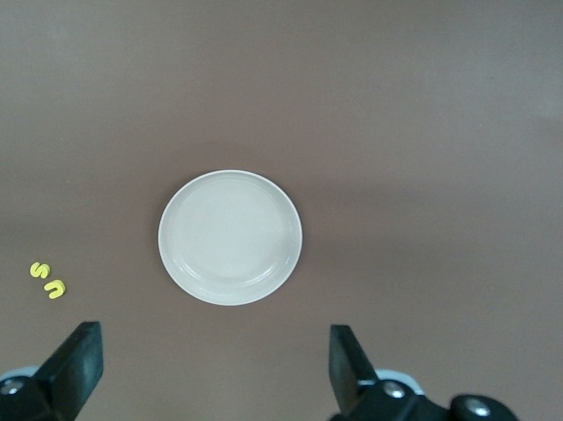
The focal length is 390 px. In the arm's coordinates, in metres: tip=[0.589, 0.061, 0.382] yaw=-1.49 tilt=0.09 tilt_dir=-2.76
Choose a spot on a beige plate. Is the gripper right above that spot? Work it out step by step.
Beige plate: pixel (230, 237)
Going straight down, the gripper lands at: (226, 181)
Gap right in the image: about 0.004 m
Gap up in the image: about -0.083 m
Image right, in the arm's axes = (cos(yaw), sin(yaw)) = (cos(-1.49), sin(-1.49)) = (0.081, -0.997)
Image up, in the arm's axes = (-sin(yaw), cos(yaw)) = (0.997, 0.081)
Move = gap right * image right + gap up * image up = 0.004 * (0.081, -0.997) + (-0.083) * (0.997, 0.081) = (-0.082, -0.011) m
Goal = tip + move = (0.589, 0.061) + (-0.082, -0.011) = (0.507, 0.050) m
Length of the move = sqrt((-0.082)^2 + (-0.011)^2) = 0.083 m
Lined up (within 0.02 m)? 0.083 >= 0.02, so no
